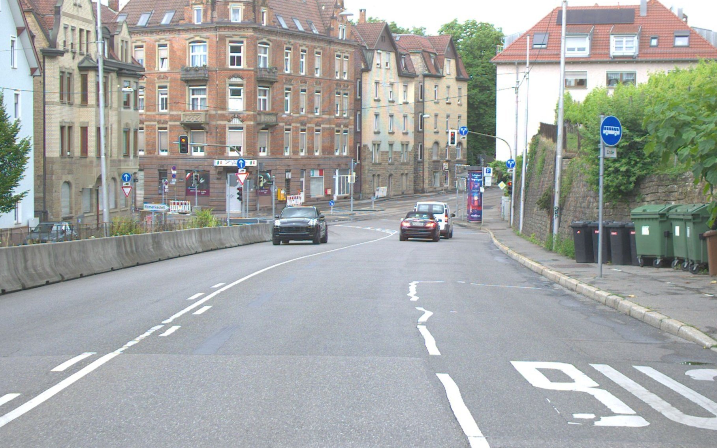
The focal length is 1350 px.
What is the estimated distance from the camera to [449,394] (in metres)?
10.8

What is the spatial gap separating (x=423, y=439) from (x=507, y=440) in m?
0.55

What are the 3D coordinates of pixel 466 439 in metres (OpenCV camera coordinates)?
(0.70, 1.38, 8.75)

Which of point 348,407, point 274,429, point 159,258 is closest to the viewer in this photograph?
point 274,429

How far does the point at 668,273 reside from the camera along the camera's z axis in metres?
27.9

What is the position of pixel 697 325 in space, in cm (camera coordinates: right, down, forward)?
(423, 125, 1689)

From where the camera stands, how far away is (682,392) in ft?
37.0

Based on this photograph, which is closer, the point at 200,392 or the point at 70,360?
the point at 200,392

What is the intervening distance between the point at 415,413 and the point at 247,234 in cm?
4483

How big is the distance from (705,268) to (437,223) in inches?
1347

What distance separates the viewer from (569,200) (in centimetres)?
4357

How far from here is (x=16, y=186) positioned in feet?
120

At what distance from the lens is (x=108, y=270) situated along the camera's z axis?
31.3m

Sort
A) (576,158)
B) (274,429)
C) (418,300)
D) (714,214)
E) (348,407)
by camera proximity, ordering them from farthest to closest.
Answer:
(576,158)
(714,214)
(418,300)
(348,407)
(274,429)

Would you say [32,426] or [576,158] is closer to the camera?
[32,426]

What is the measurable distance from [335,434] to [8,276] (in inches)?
652

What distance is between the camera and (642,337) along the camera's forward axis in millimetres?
16445

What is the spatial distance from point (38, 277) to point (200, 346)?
1236cm

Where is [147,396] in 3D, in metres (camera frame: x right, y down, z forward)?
(-1.63, 1.33, 10.47)

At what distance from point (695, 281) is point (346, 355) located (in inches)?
502

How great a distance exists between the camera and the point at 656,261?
31973 millimetres

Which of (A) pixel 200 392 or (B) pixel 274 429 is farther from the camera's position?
(A) pixel 200 392

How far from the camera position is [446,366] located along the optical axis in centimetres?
1264
